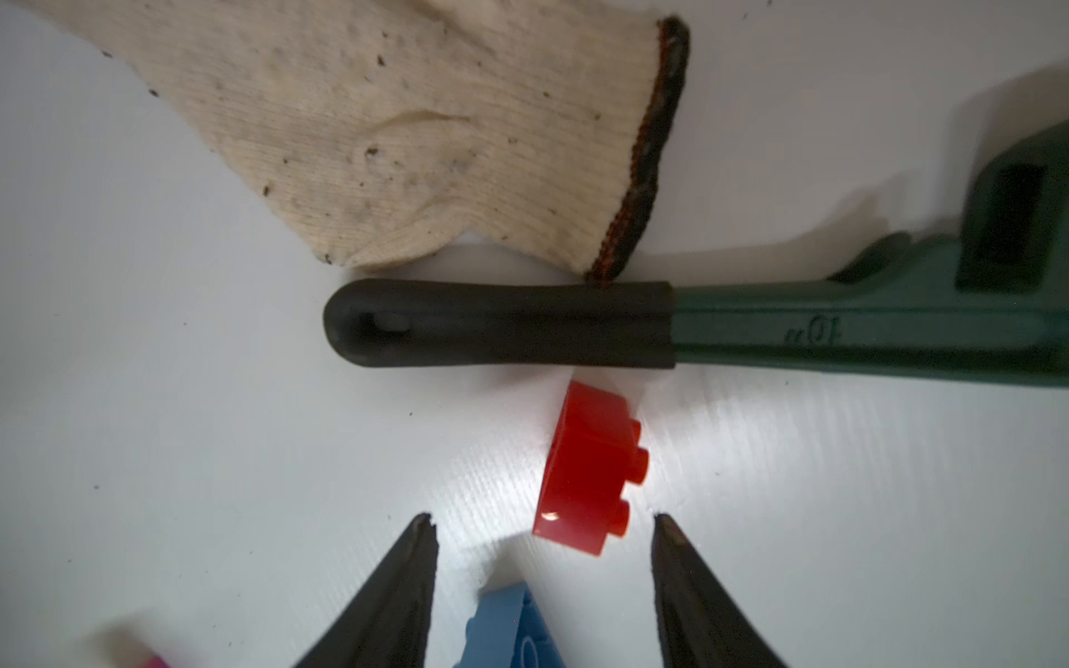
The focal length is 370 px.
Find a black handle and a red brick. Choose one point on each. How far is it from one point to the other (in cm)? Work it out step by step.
Black handle: pixel (577, 324), depth ~ 10.3 cm
Red brick: pixel (591, 470), depth ~ 9.9 cm
Difference across the image ~ 3.6 cm
Depth difference = 10.3 - 9.9 = 0.4 cm
Distance = sqrt(difference across the image**2 + depth difference**2) = sqrt(3.6**2 + 0.4**2) = 3.6 cm
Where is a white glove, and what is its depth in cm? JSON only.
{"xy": [405, 133], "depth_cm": 10.2}
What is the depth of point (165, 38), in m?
0.10
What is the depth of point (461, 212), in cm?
10.6
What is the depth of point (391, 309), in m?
0.11
